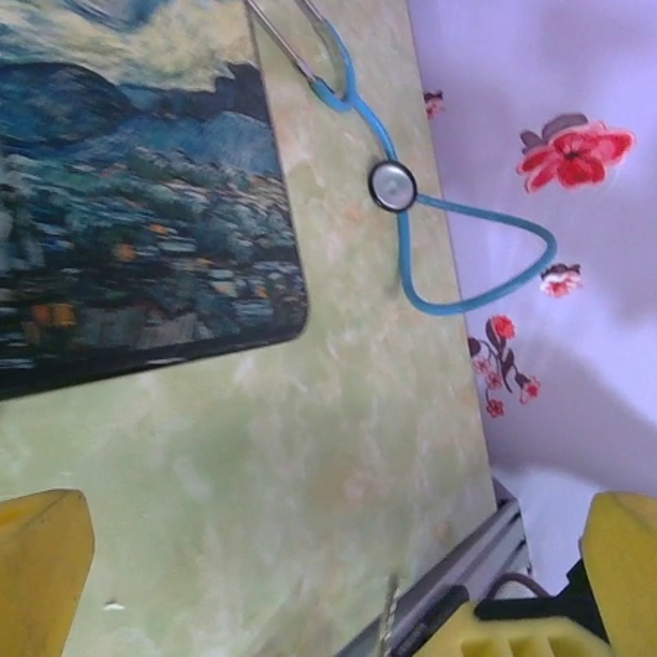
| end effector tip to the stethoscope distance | 41.0 cm |
